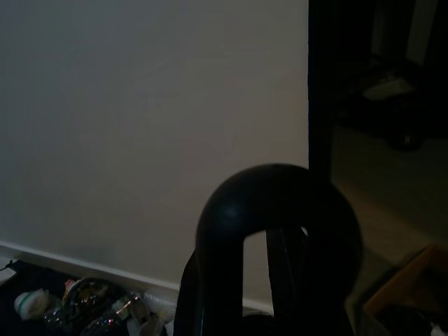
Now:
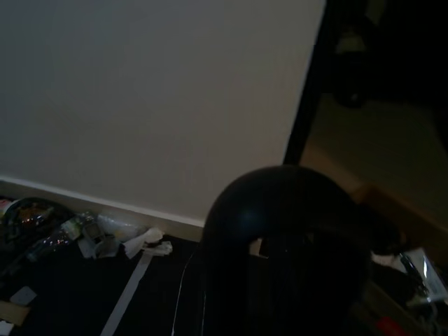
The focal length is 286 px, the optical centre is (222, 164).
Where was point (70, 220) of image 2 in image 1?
[120, 299]
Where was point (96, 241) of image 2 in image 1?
[142, 321]
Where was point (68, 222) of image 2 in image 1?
[118, 301]
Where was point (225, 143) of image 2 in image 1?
hidden
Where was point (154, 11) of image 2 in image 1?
[159, 121]
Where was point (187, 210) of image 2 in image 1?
hidden
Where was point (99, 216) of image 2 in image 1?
[145, 295]
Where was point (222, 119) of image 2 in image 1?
hidden
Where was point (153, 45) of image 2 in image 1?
[163, 146]
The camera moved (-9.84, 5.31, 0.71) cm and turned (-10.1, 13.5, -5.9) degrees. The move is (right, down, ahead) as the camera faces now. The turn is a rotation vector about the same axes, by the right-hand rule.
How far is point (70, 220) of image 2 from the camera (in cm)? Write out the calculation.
Match in image 1: (120, 299)
Lens distortion: small
With the camera's turn undone = (120, 299) rotated by (10.1, -13.5, 5.9) degrees = (33, 239)
Parallax in x = 33 − 70 = -37 px
Pixels from centre = 33 − 222 = -189 px
Depth = (focal length × move right − pixels from centre × move ahead) / parallax = (286 × (-9.84) − (-189) × 0.71) / (-37) = (-2814.24 − (-134.19)) / (-37) = -2680.05 / (-37) = 72.4 cm
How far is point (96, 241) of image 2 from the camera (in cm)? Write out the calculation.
Match in image 1: (142, 321)
Lens distortion: small
With the camera's turn undone = (142, 321) rotated by (10.1, -13.5, 5.9) degrees = (58, 260)
Parallax in x = 58 − 96 = -38 px
Pixels from centre = 58 − 222 = -164 px
Depth = (focal length × move right − pixels from centre × move ahead) / parallax = (286 × (-9.84) − (-164) × 0.71) / (-38) = (-2814.24 − (-116.44)) / (-38) = -2697.8 / (-38) = 71.0 cm
